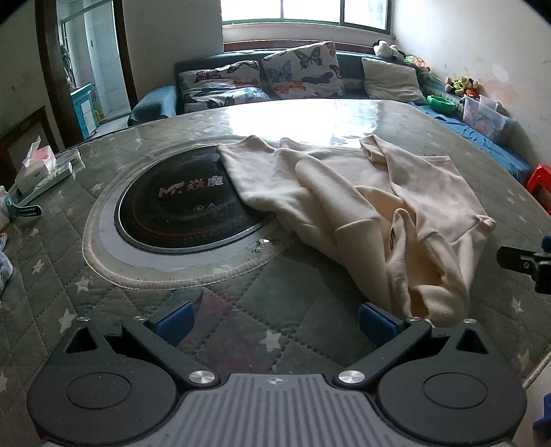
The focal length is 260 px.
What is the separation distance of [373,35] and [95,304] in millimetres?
3440

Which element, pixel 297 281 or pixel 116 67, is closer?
pixel 297 281

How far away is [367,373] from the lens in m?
0.063

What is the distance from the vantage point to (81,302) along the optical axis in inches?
7.48

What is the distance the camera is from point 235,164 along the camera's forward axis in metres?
0.343

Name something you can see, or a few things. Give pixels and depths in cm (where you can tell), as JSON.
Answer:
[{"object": "tissue box", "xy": [34, 165]}, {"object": "black round hotplate", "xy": [183, 206], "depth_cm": 28.9}, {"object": "cream sweatshirt", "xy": [362, 206], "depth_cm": 20.8}]

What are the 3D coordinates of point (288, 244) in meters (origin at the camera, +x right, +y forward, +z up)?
(0.011, 0.244, -0.002)

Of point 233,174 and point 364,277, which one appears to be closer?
point 364,277

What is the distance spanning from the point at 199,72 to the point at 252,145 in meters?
1.672

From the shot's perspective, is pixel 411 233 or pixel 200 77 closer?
pixel 411 233

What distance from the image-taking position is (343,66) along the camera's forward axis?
176.0 centimetres

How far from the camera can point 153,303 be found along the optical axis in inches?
7.78

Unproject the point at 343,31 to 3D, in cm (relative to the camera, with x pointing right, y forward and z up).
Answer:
(75.3, 206.9, 237.7)

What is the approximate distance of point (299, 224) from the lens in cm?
22.6

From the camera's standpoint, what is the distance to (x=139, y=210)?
28.8 cm

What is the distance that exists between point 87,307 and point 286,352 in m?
0.187

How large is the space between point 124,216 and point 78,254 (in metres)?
0.077

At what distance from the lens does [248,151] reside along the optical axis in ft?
1.231
